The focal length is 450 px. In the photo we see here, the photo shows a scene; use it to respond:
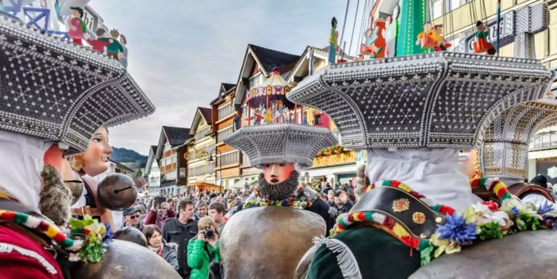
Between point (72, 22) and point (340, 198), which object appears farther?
point (340, 198)

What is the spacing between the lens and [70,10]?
84.8 inches

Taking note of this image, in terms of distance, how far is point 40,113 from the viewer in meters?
1.84

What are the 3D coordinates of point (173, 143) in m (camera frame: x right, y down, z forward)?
(-13.65, 0.52, 59.03)

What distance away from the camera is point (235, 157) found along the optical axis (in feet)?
124

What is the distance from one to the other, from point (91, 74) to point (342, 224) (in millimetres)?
1302

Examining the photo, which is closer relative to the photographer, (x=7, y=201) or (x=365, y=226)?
(x=7, y=201)

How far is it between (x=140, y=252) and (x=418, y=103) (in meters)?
1.44

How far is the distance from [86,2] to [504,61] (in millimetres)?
1933

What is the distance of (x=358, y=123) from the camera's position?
2354 millimetres

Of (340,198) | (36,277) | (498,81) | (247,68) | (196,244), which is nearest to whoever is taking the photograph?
(36,277)

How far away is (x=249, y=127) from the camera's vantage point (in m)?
4.37

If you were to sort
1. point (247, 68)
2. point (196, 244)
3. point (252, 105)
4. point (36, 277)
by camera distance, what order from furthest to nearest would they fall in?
1. point (247, 68)
2. point (252, 105)
3. point (196, 244)
4. point (36, 277)

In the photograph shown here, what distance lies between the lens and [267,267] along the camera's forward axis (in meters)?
3.59

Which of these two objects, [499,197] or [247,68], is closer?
[499,197]

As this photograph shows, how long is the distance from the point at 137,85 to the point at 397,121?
4.12ft

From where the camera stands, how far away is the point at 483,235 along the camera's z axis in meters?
1.79

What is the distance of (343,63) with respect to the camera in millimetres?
2146

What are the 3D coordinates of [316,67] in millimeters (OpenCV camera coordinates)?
(1799, -3378, 21438)

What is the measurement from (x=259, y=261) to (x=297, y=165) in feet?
4.18

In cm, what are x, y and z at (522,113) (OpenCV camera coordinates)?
(203, -21, 378)

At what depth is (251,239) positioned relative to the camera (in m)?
3.73

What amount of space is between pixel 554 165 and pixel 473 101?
1291 cm
